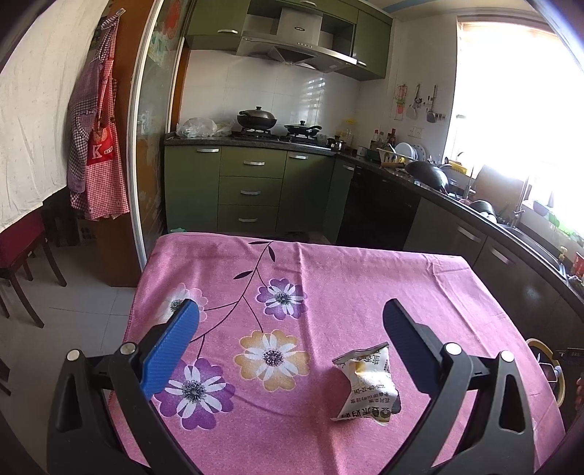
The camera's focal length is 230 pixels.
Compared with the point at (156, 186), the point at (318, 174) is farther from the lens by 17.1 in.
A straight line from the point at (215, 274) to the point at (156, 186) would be 50.7 in long.
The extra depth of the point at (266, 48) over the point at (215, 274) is 39.8 in.
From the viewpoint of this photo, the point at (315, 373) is 7.4 in away.
